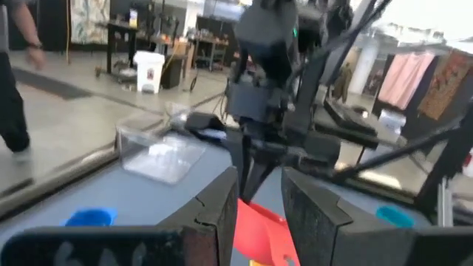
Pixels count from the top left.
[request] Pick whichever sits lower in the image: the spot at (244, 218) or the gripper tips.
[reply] the spot at (244, 218)
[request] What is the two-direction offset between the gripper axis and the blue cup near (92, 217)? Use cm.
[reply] left 22.4 and down 17.6
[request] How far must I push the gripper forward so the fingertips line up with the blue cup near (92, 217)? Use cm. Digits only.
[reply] 18.7
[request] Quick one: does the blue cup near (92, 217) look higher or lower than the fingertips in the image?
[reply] lower
